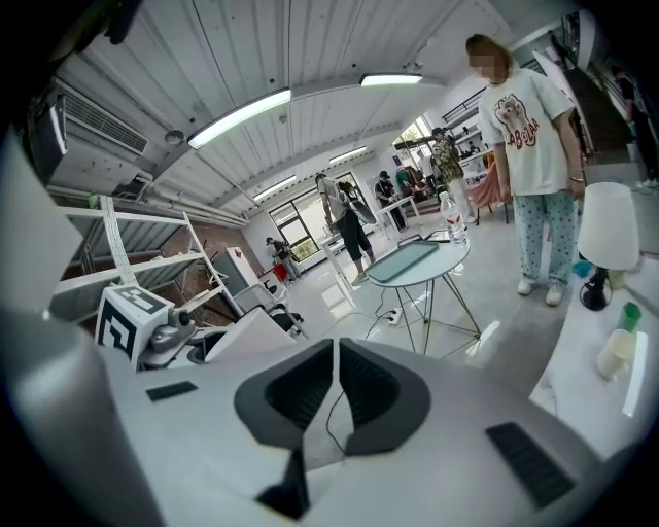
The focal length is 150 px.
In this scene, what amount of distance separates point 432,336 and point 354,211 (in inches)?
63.08

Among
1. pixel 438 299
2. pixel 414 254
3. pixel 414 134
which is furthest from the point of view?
pixel 414 134

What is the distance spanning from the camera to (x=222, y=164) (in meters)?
2.100

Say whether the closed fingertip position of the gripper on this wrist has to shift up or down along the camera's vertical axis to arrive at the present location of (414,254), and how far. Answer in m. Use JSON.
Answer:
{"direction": "up", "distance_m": 0.091}

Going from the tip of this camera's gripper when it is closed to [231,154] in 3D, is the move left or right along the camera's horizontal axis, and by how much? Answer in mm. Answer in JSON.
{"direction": "left", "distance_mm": 1723}

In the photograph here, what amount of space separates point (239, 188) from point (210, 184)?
25.42 inches

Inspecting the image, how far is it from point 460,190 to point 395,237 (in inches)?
69.10

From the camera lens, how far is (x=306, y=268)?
456.1 centimetres

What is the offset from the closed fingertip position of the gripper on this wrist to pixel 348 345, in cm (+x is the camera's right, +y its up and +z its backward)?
(1.6, 0.2, 1.7)

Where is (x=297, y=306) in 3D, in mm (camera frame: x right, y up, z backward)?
(-703, -819, -2829)

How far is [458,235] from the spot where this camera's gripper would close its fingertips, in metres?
0.628

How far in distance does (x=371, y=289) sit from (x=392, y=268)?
145.4cm

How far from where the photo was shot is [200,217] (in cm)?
244.2

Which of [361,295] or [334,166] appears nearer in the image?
[361,295]

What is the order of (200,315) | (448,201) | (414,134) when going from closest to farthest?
(448,201) → (200,315) → (414,134)

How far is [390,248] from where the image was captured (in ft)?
10.026

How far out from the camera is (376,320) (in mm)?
1439

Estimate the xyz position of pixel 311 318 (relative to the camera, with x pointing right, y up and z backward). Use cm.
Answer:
(-33.1, -80.7, -216.3)

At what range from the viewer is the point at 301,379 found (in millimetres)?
72

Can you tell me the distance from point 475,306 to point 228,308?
2.951m

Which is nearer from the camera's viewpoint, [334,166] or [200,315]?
[200,315]

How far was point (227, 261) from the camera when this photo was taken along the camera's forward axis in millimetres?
2142

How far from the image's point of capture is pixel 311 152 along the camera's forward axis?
3243 millimetres

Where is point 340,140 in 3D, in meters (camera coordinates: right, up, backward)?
(0.147, 3.065, -3.304)

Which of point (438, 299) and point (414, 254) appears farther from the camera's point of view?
point (438, 299)

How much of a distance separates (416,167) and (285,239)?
195.94 inches

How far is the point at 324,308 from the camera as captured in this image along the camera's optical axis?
7.395 feet
